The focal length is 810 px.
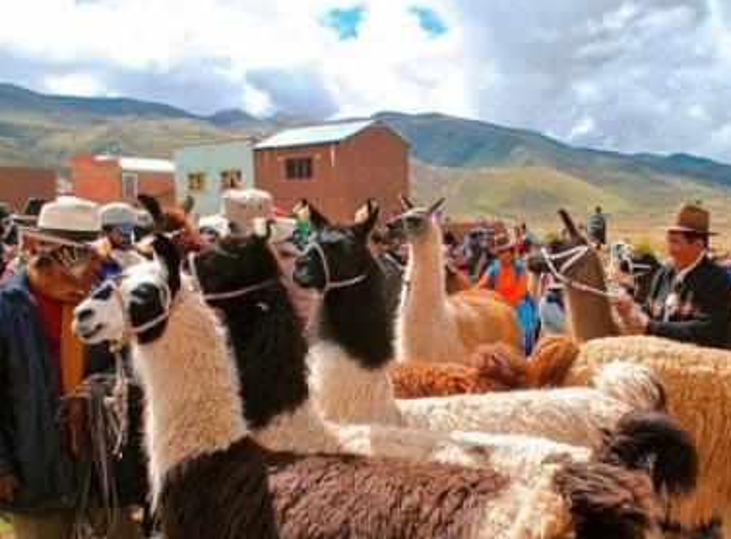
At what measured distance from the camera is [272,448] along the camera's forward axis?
298 cm

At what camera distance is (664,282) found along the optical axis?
23.0ft

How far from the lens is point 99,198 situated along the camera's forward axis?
175 ft

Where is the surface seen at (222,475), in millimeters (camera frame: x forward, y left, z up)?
(2608, 473, -680)

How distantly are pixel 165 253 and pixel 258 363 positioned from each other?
0.66 m

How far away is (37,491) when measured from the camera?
3.42 metres

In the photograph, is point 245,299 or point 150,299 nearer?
point 150,299

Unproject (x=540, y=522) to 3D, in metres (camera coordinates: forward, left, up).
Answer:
(2.00, -0.44, -0.63)

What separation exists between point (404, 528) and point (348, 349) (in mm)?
1929

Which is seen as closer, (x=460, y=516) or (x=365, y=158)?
(x=460, y=516)

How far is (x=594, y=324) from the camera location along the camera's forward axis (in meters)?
5.93

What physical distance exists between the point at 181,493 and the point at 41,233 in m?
1.50

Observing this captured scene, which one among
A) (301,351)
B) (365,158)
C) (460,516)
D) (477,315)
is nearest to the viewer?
(460,516)

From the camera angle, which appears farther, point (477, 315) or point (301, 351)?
point (477, 315)

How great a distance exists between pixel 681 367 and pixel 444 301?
7.47 ft

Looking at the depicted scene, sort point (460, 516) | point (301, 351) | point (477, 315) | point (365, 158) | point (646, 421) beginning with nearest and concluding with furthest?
1. point (460, 516)
2. point (646, 421)
3. point (301, 351)
4. point (477, 315)
5. point (365, 158)

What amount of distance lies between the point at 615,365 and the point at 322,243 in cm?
169

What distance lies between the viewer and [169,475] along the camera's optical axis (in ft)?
8.91

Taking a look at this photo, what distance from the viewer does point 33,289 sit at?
3.58m

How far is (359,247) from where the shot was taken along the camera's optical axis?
4199 millimetres

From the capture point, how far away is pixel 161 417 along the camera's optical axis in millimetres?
2805

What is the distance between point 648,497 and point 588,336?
12.5ft

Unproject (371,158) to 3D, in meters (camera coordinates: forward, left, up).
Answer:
(48.33, -0.31, 6.50)
